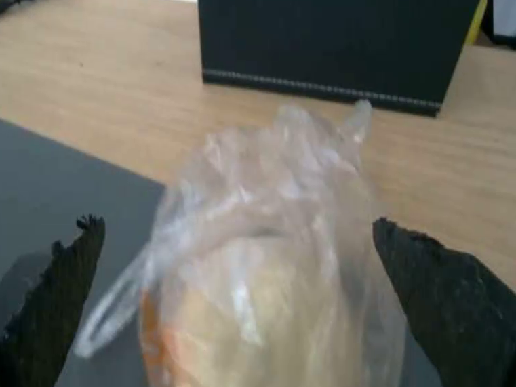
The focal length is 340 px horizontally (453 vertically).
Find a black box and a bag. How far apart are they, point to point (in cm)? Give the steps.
Black box: at (382, 45), depth: about 25.4 cm
Bag: at (273, 321), depth: about 10.8 cm
Difference in the image plane: about 17.0 cm
Depth difference = 25.4 - 10.8 = 14.6 cm
Total distance = sqrt(difference in the image plane^2 + depth difference^2) = sqrt(17.0^2 + 14.6^2) = 22.4 cm
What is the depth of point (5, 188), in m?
0.243
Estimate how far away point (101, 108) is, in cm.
29.9
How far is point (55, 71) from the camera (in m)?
0.345
